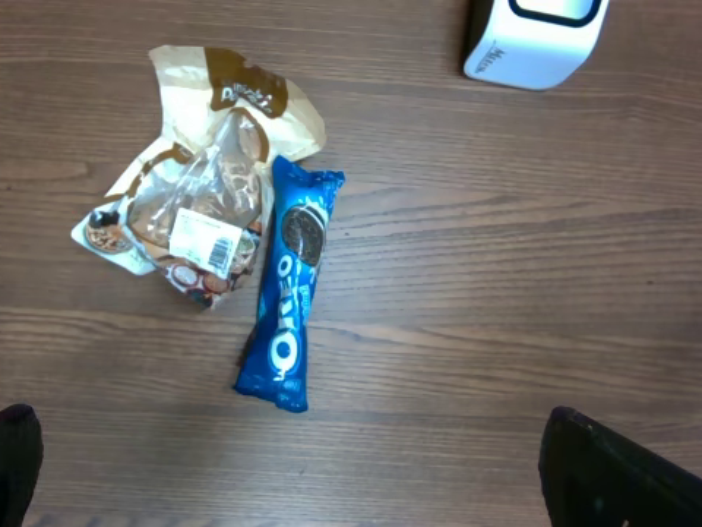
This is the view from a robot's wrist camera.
### Does nudging the blue oreo pack seen at (274,372) on its left side, as the camera sees it, move it closer or farther, relative to the white scanner seen at (534,35)?
closer

### Treated as a south-up map, would the blue oreo pack seen at (274,372) lie to the south of the white scanner seen at (534,35)?
no

### To move the snack bag seen at (176,226) closer to the middle of the picture, which way would it have to go, right or left?
right

### If the white scanner seen at (534,35) and the blue oreo pack seen at (274,372) were packed in a box in reverse order from how the photo shows them, which side would the white scanner seen at (534,35) be on, left or right?
left

